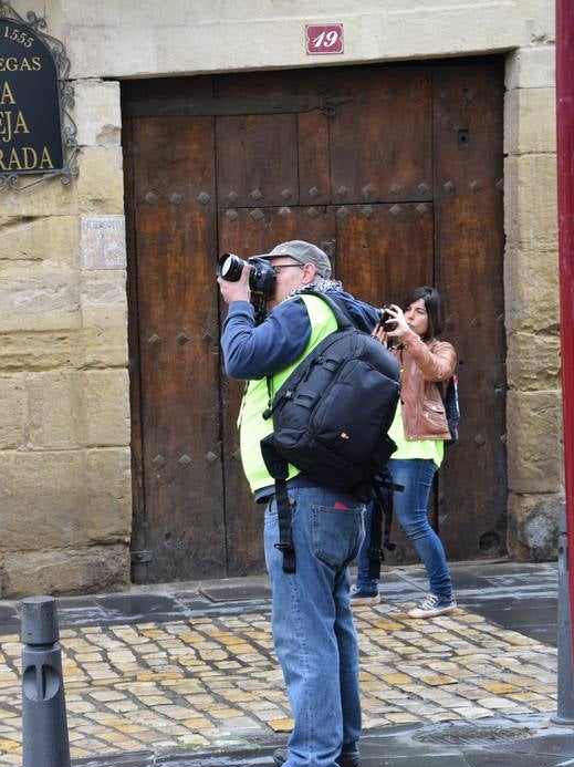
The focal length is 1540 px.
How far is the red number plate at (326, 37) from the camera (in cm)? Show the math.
Opposite edges: (305, 39), (343, 39)
Physical span: about 21.3 cm
Span in pixels = 343 - 305 = 38 px
Distance from the camera = focal length * physical span / span in pixels = 1540 * 21.3 / 38 = 863.2 cm
